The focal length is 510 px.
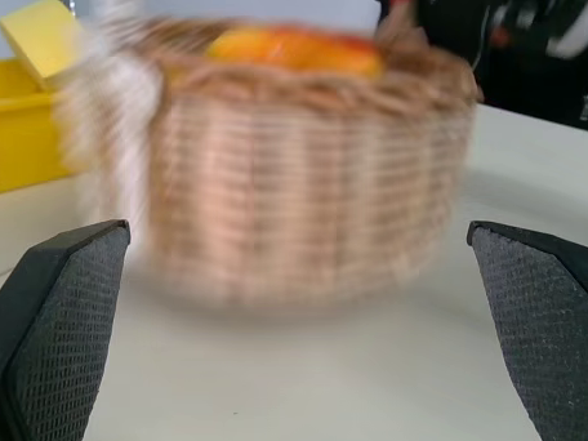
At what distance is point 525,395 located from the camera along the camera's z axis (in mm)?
88

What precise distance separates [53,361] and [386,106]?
16.5cm

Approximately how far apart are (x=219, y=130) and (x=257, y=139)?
15 mm

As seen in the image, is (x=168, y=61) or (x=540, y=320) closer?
(x=540, y=320)

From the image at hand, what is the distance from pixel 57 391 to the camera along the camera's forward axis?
0.066 metres

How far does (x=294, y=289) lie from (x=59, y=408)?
0.527ft

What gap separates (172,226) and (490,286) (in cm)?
14.3

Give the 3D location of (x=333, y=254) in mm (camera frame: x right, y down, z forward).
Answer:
(16, 14, 220)

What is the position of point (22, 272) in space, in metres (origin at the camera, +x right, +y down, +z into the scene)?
(-0.039, 0.008, 0.070)

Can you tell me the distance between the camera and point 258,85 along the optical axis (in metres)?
0.188

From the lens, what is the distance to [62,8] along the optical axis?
1.284ft

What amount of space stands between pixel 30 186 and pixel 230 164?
0.941 feet

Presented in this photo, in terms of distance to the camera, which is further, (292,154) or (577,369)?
(292,154)

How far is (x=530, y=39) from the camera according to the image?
0.255m

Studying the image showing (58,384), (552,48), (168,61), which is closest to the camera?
(58,384)

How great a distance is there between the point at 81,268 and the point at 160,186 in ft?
0.433

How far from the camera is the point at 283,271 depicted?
8.61 inches

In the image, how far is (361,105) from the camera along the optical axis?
196 mm

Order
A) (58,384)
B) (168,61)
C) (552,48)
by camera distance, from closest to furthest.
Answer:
1. (58,384)
2. (168,61)
3. (552,48)

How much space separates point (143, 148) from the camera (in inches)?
7.81

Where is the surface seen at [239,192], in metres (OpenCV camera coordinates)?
(-0.022, -0.011, 0.202)

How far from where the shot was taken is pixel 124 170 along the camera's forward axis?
206mm

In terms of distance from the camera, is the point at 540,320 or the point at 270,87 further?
the point at 270,87
